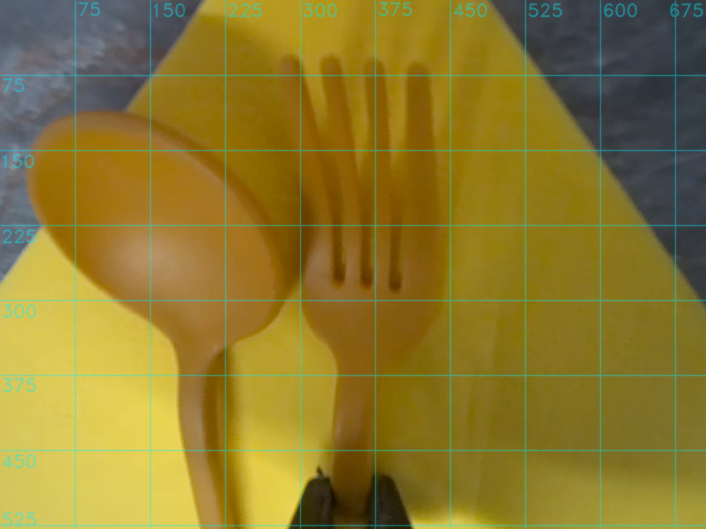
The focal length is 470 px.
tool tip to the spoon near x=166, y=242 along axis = 5 millimeters
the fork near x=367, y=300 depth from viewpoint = 77 millimeters
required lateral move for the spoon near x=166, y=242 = left
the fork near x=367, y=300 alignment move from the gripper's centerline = right 4 millimeters, up 44 millimeters
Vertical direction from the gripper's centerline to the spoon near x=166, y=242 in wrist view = up
